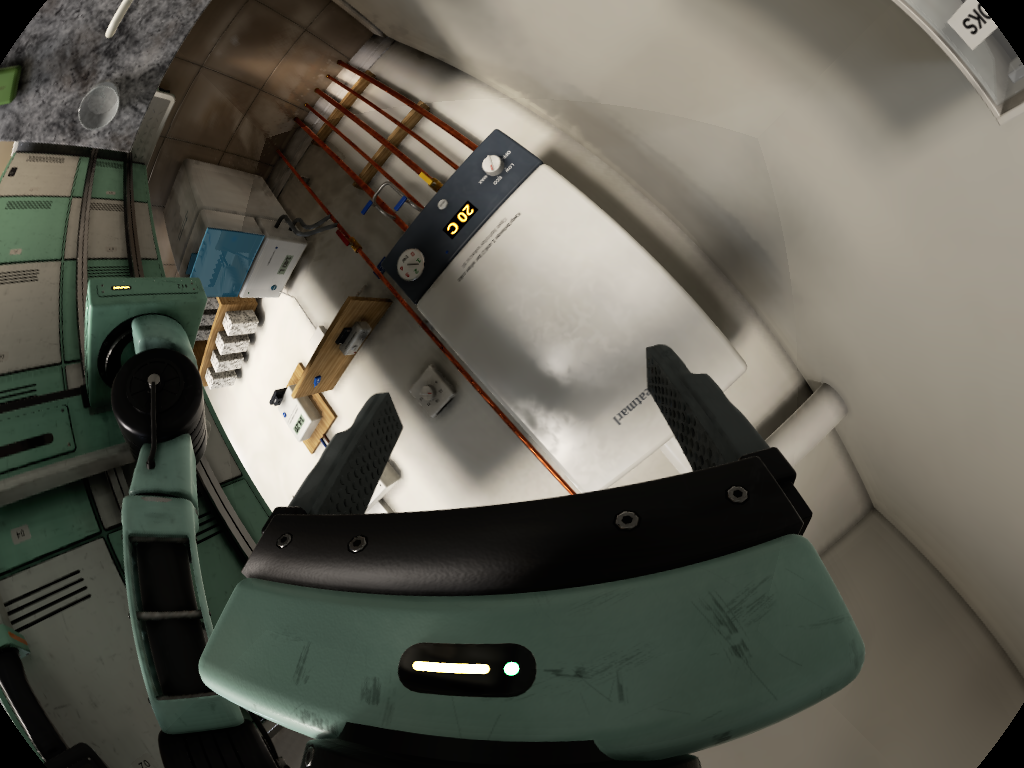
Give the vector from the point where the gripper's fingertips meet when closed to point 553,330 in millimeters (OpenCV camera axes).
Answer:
(77, -104, 529)

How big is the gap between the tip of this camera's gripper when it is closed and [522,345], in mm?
559

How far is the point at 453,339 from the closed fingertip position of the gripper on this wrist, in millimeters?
620

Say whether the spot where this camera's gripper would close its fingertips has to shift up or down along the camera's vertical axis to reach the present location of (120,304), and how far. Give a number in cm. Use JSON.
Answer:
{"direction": "up", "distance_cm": 9.0}

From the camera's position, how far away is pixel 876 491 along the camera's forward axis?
627 millimetres

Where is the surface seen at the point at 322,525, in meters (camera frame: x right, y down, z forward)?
(-0.041, 0.031, 0.068)

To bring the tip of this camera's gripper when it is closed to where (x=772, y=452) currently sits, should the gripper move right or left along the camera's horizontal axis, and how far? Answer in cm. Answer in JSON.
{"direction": "right", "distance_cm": 6.2}

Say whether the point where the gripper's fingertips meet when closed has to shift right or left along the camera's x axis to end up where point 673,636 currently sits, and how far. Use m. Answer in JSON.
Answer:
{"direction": "right", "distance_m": 0.019}

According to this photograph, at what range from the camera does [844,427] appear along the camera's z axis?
26.07 inches

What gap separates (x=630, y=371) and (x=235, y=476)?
2.326ft

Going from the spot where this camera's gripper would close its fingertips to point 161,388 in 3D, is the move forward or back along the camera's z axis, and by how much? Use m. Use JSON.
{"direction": "forward", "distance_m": 0.101}

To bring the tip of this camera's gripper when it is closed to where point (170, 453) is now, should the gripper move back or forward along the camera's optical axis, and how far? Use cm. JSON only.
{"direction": "forward", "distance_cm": 9.0}

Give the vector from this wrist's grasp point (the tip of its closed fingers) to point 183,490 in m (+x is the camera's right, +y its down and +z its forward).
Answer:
(-0.317, 0.100, 0.084)

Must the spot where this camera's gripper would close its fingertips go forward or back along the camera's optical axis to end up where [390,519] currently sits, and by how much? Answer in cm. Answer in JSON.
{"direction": "back", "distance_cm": 8.6}

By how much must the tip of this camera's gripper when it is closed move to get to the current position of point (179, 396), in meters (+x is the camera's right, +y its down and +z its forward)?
(-0.348, 0.011, 0.113)

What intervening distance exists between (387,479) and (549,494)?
550 millimetres

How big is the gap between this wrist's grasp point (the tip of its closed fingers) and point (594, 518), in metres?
0.098

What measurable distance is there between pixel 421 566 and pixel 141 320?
469mm

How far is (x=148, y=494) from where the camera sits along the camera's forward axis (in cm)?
20.7

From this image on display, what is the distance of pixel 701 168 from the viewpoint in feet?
1.533
